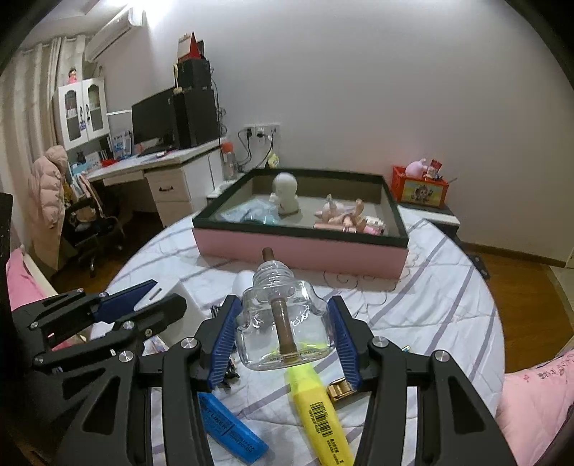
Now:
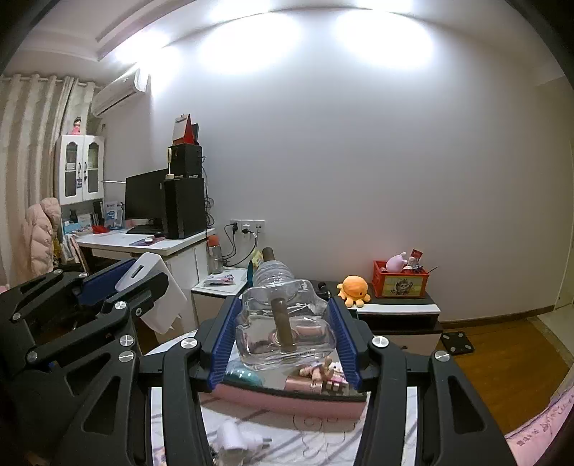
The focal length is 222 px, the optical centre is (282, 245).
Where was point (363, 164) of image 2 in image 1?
[379, 70]
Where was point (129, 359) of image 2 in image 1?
on the gripper
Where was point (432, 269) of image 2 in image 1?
[452, 180]
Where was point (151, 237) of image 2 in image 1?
[163, 152]
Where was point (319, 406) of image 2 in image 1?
[354, 252]
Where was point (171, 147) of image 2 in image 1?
[177, 64]
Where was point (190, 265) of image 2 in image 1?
[204, 172]
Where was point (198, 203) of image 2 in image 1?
[210, 113]
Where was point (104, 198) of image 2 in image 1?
[110, 132]
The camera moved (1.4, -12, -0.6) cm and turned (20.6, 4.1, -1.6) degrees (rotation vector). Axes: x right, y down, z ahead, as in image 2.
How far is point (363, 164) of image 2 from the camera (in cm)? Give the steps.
In image 1: (379, 70)
Lens distortion: too large to triangulate
Estimated depth ≈ 122.8 cm
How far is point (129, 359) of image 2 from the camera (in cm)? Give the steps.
In image 1: it moves with the camera, so can't triangulate
Estimated depth ≈ 6.0 cm
